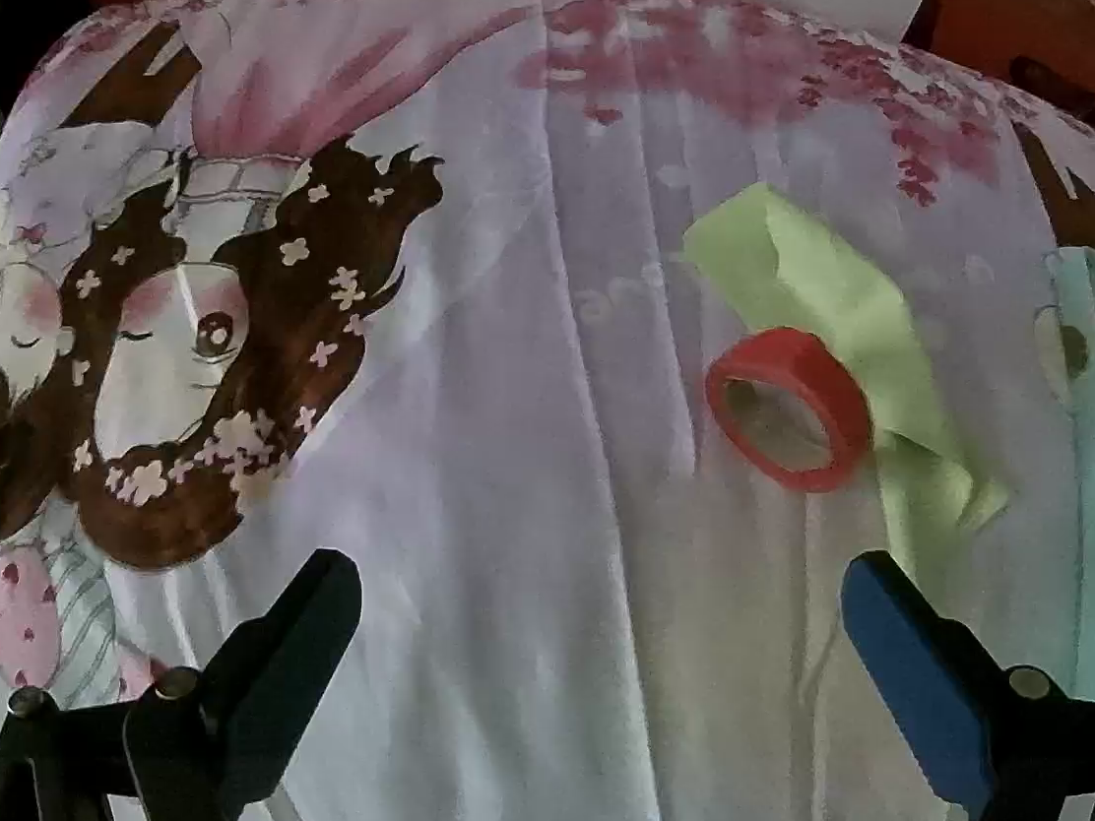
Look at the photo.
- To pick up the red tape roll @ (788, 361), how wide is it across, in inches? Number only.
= 2.1
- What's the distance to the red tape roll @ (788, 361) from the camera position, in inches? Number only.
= 6.5
